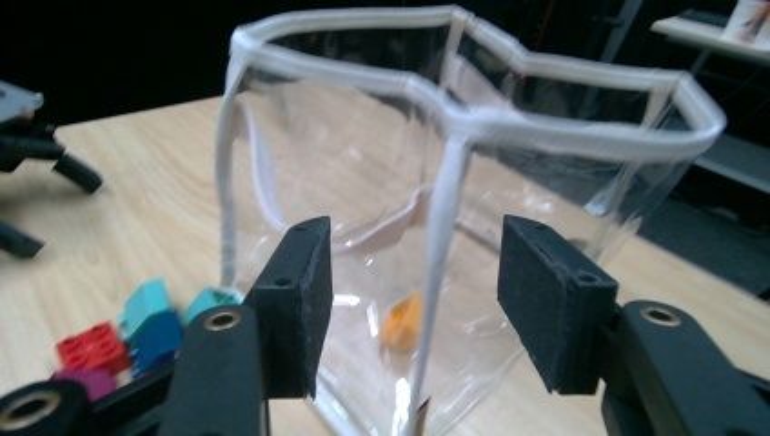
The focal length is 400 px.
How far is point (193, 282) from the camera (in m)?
0.332
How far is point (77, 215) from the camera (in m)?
0.376
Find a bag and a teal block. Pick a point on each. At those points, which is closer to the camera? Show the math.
Bag: at (516, 142), depth ~ 14.7 cm
Teal block: at (148, 304), depth ~ 27.4 cm
Compare the depths: 14.7 < 27.4
Closer: bag
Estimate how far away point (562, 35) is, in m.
1.804
